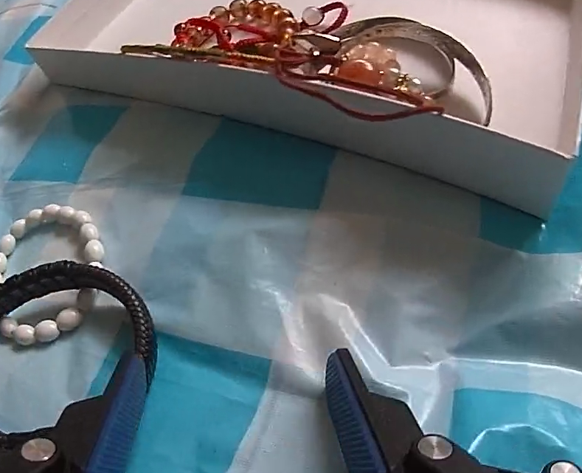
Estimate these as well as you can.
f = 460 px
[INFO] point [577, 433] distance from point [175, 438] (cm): 11.6
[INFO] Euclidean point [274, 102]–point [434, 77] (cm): 7.3
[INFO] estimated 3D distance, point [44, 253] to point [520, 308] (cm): 18.5
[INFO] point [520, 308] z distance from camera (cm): 12.8
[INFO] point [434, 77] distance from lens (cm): 18.4
